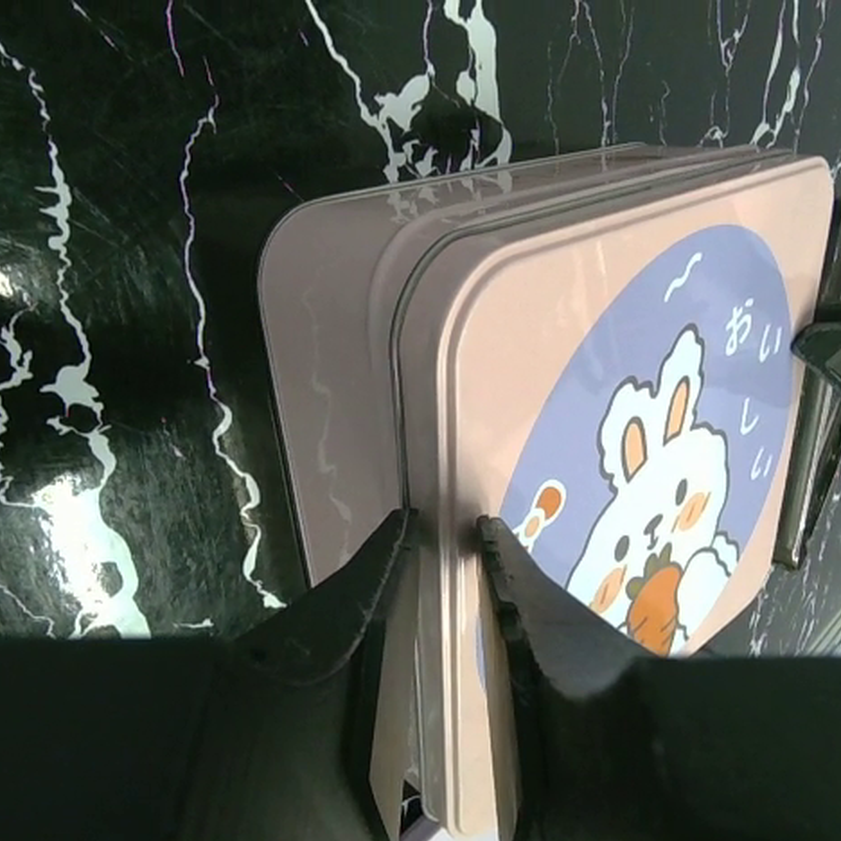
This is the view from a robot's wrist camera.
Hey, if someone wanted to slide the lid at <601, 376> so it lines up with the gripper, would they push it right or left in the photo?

Left.

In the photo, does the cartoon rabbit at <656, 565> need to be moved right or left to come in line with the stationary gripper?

Left.

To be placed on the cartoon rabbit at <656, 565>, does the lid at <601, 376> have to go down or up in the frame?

Down.

